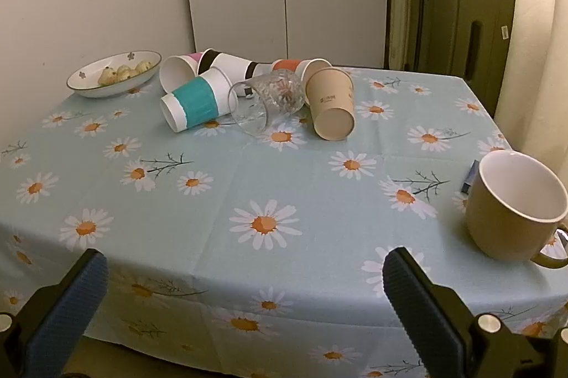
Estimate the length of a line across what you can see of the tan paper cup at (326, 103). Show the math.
Actual size: about 5.6 cm
Edges: (309, 105), (353, 102)
Size in pixels = sqrt((353 - 309)^2 + (105 - 102)^2) = 44 px
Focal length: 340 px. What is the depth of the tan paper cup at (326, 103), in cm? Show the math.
Distance from the camera = focal length * actual size / size in pixels = 340 * 5.6 / 44 = 43.3 cm
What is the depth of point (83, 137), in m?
0.49
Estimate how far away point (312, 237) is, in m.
0.30
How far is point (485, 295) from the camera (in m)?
0.21
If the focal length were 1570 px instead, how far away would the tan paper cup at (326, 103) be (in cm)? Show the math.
Distance from the camera = focal length * actual size / size in pixels = 1570 * 5.6 / 44 = 199.8 cm
